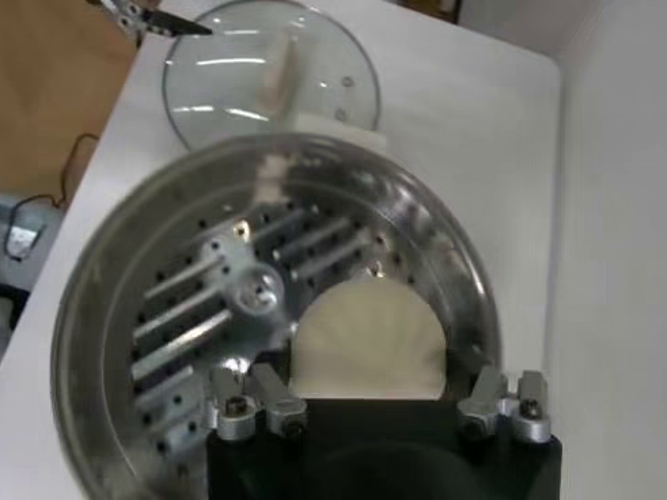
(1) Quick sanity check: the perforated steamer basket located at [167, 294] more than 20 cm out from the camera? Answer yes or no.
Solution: yes
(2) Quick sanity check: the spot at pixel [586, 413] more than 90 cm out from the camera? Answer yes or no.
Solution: no
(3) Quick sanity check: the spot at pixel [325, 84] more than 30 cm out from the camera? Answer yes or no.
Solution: yes
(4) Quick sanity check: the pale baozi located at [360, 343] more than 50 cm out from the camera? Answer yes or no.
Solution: no
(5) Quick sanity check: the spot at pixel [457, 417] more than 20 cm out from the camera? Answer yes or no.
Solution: no
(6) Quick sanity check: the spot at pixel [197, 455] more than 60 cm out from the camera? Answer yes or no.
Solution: no
